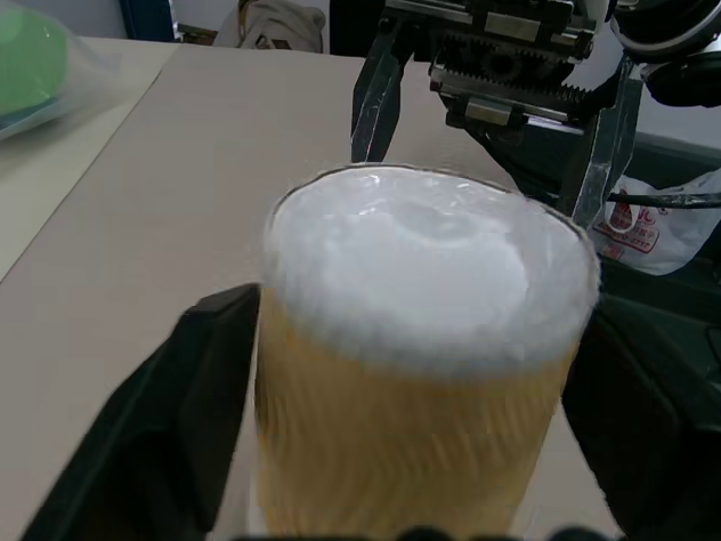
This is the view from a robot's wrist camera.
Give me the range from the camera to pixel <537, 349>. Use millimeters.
65 millimeters
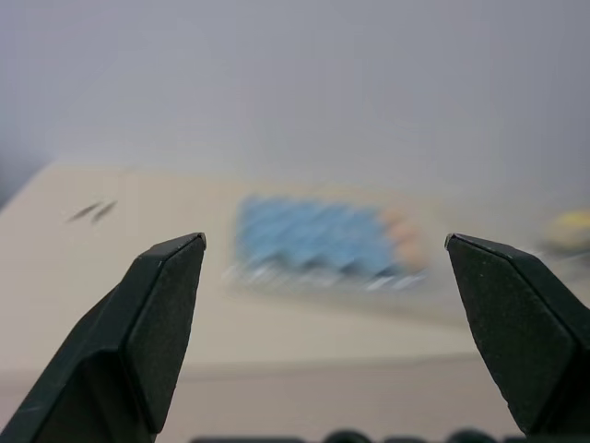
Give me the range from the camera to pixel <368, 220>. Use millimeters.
475 millimeters
